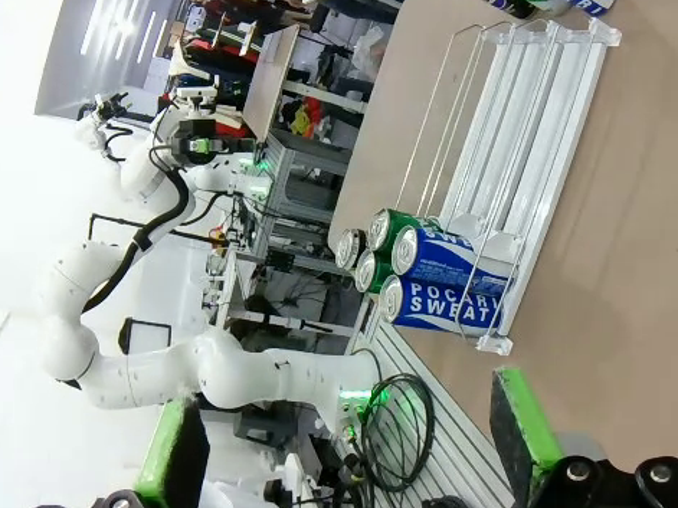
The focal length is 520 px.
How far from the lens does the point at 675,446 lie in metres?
0.334

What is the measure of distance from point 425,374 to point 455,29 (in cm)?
63.8

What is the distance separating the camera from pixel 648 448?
14.12 inches

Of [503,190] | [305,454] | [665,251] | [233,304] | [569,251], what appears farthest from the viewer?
[233,304]

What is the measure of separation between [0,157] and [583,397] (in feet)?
15.359

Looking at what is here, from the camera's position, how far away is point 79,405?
124.89 inches

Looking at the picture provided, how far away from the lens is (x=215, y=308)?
2.888m

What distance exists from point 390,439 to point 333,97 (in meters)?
2.115

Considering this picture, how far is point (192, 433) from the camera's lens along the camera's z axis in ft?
0.417

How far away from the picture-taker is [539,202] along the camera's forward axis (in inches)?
21.58

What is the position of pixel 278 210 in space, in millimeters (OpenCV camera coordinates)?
(-324, -229, 2768)

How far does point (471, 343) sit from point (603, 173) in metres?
0.237

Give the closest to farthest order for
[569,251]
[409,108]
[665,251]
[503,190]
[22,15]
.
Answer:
1. [665,251]
2. [569,251]
3. [503,190]
4. [409,108]
5. [22,15]

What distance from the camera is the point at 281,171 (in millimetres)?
2735

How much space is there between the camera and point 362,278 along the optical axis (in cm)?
62.0

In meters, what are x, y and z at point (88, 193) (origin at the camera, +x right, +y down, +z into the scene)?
(-2.115, -0.501, 4.046)

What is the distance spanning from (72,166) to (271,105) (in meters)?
2.420

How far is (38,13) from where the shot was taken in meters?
3.748

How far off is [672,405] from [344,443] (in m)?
0.881

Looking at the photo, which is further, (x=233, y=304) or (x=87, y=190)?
(x=87, y=190)

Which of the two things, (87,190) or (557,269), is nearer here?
(557,269)

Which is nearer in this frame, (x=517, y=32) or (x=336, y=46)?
(x=517, y=32)

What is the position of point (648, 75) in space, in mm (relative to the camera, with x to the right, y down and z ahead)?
(298, -176, 425)
